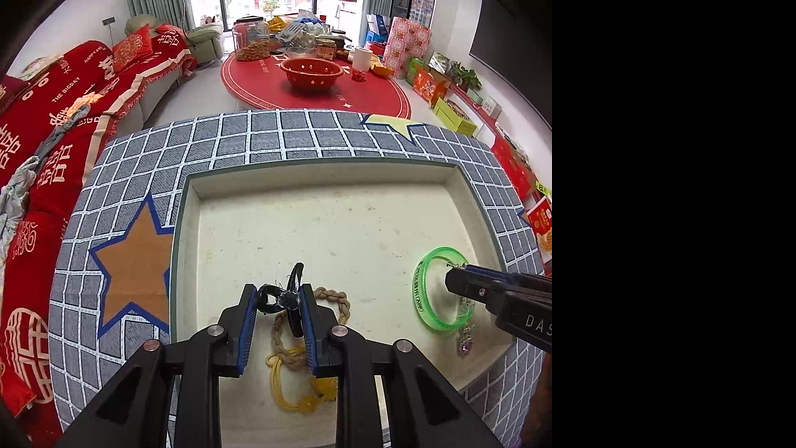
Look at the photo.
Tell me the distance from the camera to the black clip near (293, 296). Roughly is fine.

5 in

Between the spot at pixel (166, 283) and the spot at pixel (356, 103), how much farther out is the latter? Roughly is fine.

13 in

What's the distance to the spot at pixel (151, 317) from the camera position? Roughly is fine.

6 in

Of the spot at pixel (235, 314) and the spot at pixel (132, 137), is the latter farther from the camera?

Yep

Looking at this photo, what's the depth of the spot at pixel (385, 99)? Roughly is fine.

20 in

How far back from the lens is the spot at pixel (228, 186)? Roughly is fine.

7 in

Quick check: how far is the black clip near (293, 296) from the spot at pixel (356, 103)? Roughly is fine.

23 in

